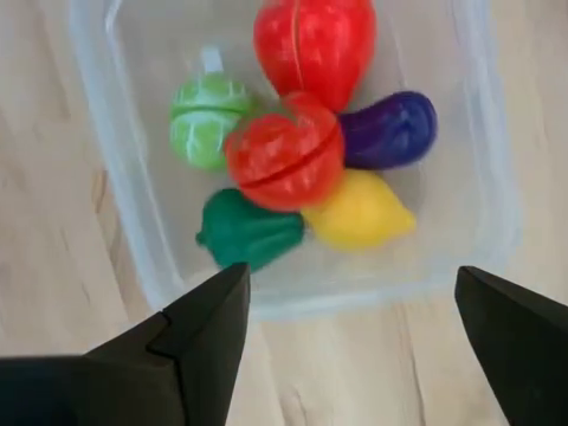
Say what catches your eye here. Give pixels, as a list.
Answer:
- clear tupperware (477,155)

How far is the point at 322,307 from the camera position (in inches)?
9.46

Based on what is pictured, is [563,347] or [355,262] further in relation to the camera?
[355,262]

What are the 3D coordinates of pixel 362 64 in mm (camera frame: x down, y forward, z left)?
(-69, 176, -37)

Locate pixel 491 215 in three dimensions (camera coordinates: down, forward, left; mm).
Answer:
(2, 212, -120)

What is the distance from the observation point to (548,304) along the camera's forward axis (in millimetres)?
77

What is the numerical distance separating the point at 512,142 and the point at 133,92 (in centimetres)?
22.6

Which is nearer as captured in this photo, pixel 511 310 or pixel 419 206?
pixel 511 310

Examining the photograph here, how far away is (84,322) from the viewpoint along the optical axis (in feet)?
0.91

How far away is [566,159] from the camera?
0.654 feet

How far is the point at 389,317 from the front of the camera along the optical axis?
233mm

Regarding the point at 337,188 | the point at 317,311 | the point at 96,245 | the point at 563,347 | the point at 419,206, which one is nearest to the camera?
the point at 563,347

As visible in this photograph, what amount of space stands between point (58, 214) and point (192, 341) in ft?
0.80

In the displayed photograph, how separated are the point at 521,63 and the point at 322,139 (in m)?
0.13

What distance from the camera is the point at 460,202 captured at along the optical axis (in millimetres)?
214

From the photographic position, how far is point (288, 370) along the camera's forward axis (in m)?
0.25

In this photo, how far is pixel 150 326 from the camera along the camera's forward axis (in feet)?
0.23

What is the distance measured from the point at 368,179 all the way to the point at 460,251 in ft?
0.27
